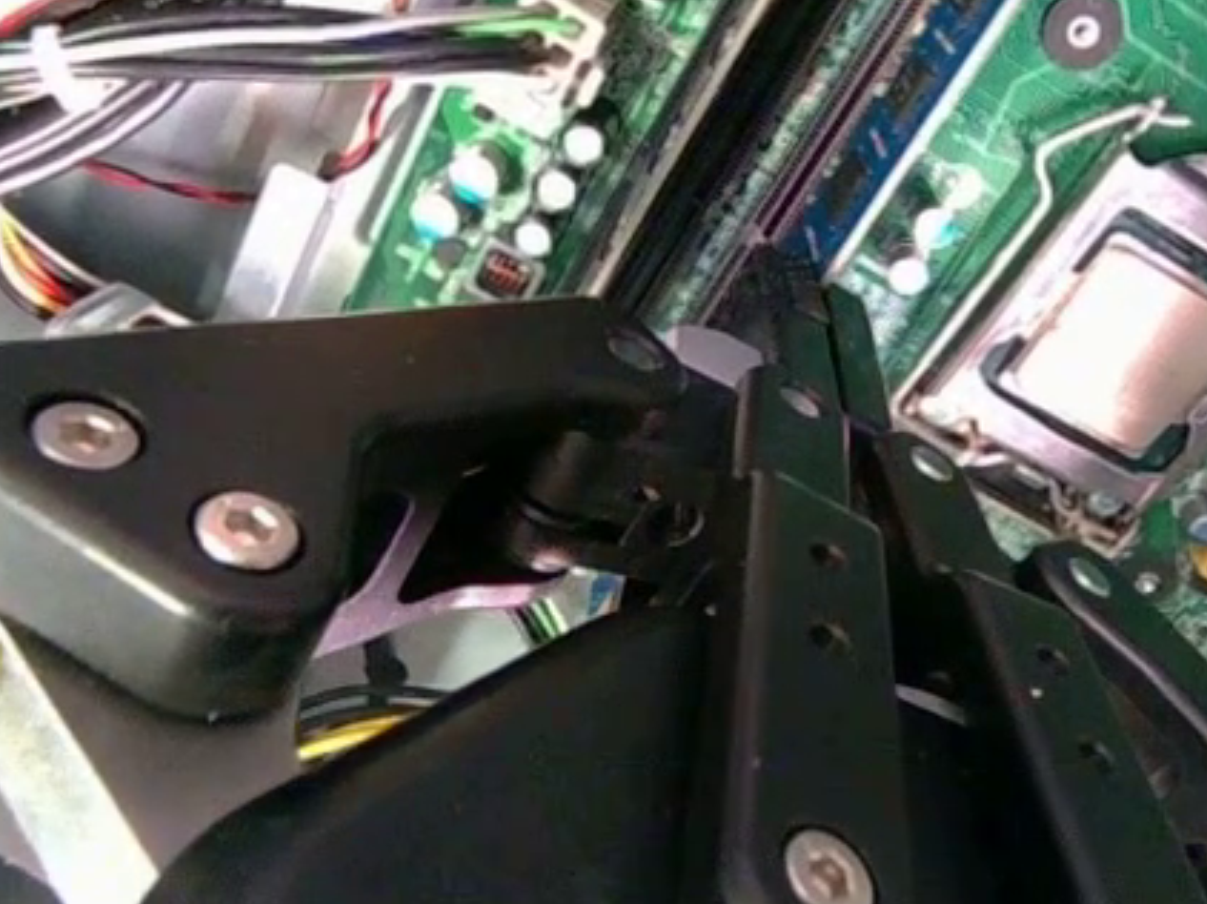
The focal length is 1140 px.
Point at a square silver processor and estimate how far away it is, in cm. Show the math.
Position in the image: (1134, 307)
Edge pixels: (1073, 427), (1191, 276)
Apparent size = sqrt((1191 - 1073)^2 + (427 - 276)^2) = 192 px
Real size ≈ 3.2 cm
Depth = focal length * real size / apparent size = 1140 * 3.2 / 192 = 19.0 cm
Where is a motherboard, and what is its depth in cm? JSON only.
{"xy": [1205, 138], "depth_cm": 17.5}
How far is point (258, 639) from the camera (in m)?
0.071
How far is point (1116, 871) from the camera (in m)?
0.076
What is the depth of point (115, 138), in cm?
14.1
